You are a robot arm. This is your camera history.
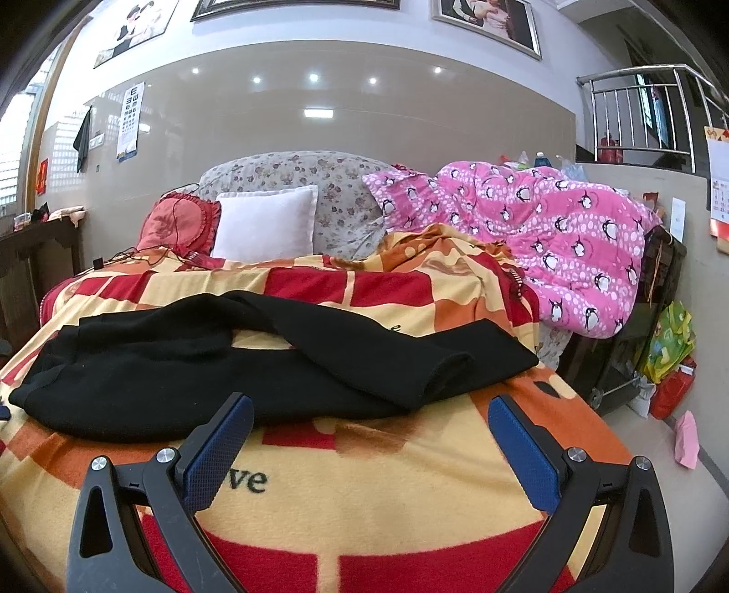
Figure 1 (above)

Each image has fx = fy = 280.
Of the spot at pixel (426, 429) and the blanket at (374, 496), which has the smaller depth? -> The blanket at (374, 496) is closer to the camera.
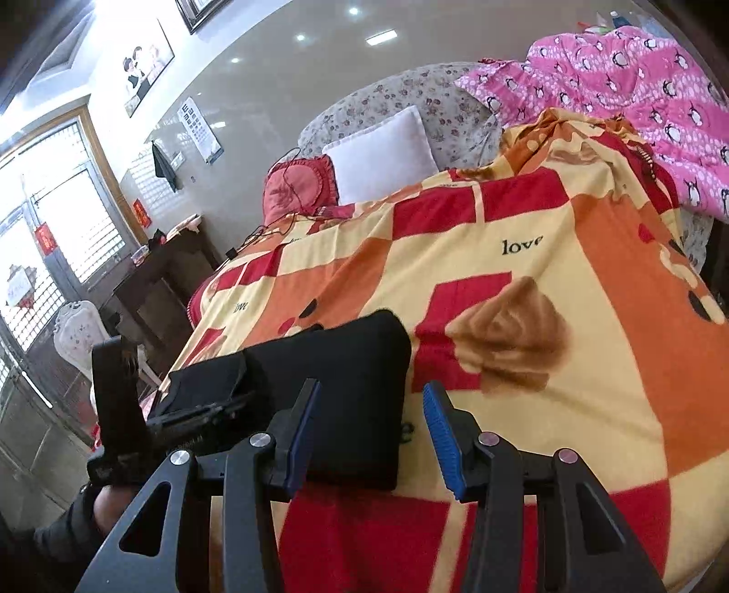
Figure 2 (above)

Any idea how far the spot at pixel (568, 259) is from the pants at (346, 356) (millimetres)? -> That's roughly 237 millimetres.
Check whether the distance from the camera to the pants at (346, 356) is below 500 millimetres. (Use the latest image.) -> Yes.
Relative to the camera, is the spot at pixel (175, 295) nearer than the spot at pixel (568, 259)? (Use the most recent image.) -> No.
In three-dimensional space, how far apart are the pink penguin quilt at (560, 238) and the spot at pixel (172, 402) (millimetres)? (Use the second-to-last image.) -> 909 millimetres or so.
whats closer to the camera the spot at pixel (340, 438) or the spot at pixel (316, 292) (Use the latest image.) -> Should be the spot at pixel (340, 438).
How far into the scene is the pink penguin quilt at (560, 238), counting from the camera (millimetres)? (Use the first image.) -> It's roughly 657 millimetres from the lens.
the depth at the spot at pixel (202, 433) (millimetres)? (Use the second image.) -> I'd say 158 millimetres.
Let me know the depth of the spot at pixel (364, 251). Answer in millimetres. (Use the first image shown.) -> It's roughly 988 millimetres from the lens.
